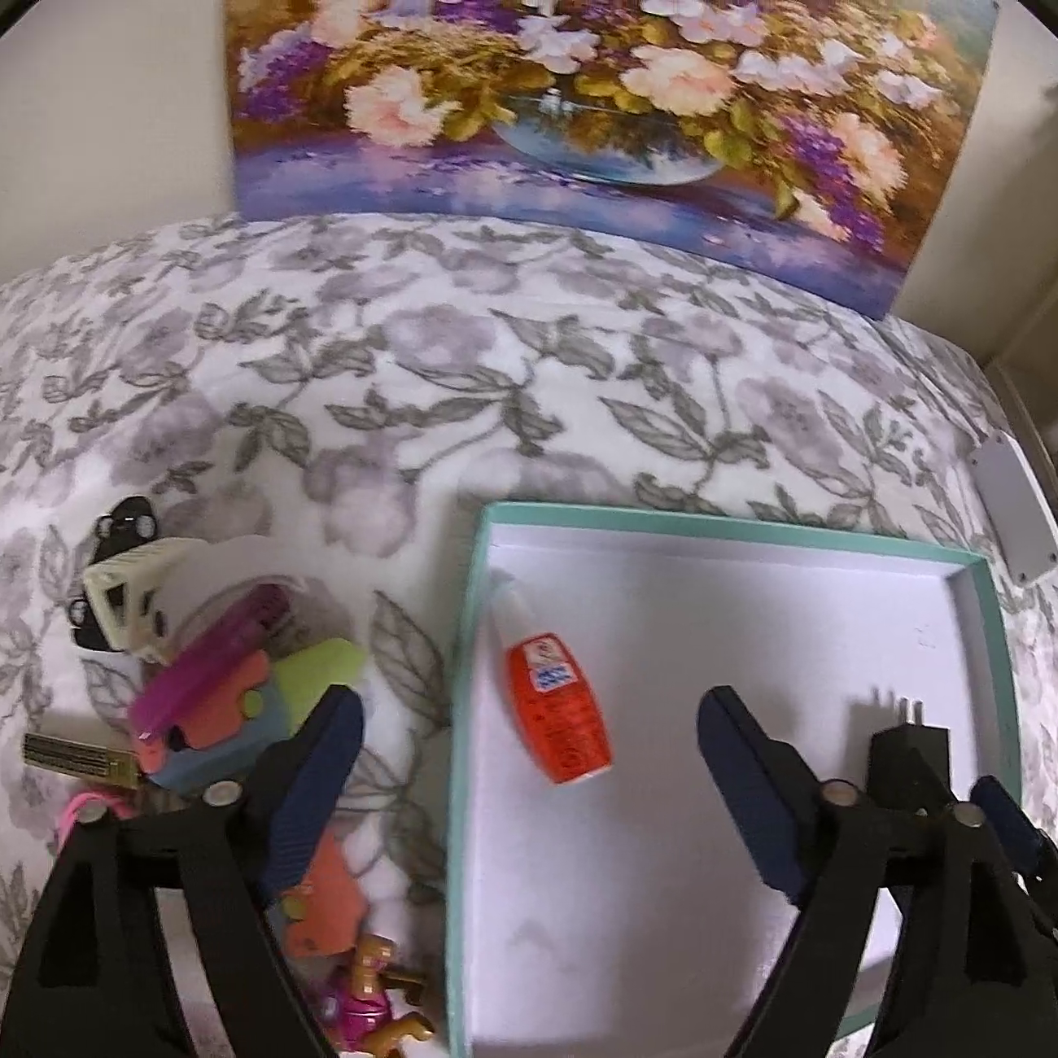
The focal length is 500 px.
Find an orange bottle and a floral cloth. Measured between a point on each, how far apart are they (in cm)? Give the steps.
Orange bottle: pixel (553, 703), depth ≈ 16.1 cm
Floral cloth: pixel (332, 387), depth ≈ 23.6 cm
Offset across the image ≈ 17.6 cm
Depth offset = 23.6 - 16.1 = 7.5 cm
Total distance = √(offset across the image² + depth offset²) = √(17.6² + 7.5²) = 19.1 cm
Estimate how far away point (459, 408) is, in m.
0.24
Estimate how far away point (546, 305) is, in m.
0.28
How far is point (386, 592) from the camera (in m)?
0.20
